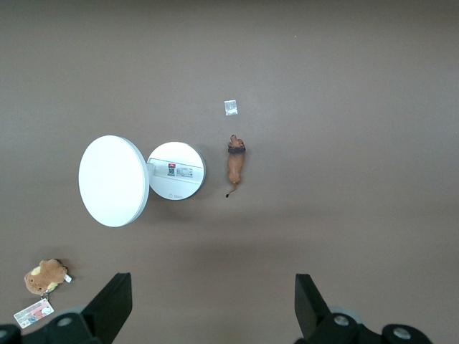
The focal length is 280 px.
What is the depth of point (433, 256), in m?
0.59
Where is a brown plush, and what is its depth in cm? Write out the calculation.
Pixel: (44, 279)
Edges: (37, 267), (55, 287)
Apparent span = √((55 - 37)² + (287 - 267)²) = 27 px
True span ≈ 5.7 cm
Distance from the camera = focal length · true span / apparent span = 280 · 5.7 / 27 = 59.1 cm
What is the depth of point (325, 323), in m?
0.10
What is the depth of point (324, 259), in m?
0.59
